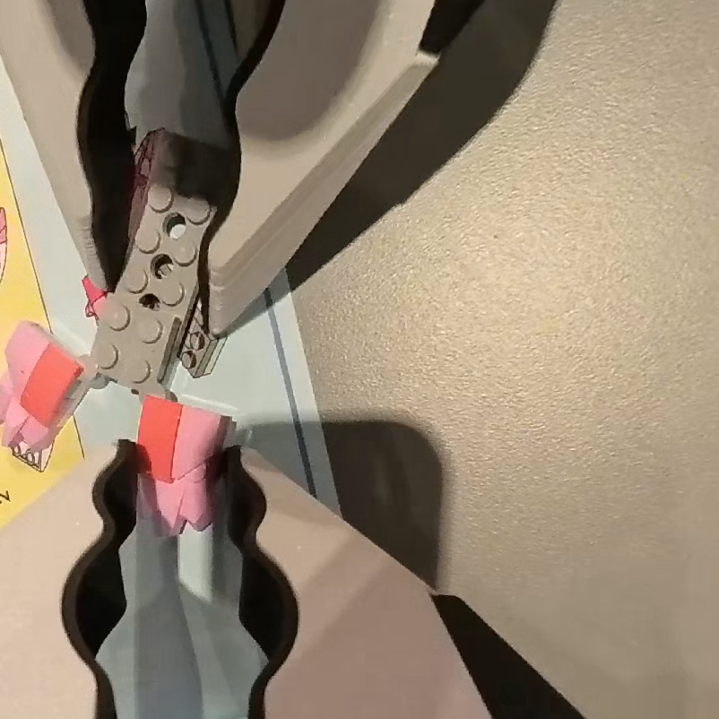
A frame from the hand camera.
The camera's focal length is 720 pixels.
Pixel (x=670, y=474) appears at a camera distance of 5.8 in.
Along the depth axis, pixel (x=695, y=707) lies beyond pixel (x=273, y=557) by 1.8 in.
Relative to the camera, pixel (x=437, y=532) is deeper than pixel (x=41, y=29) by 1.5 in.
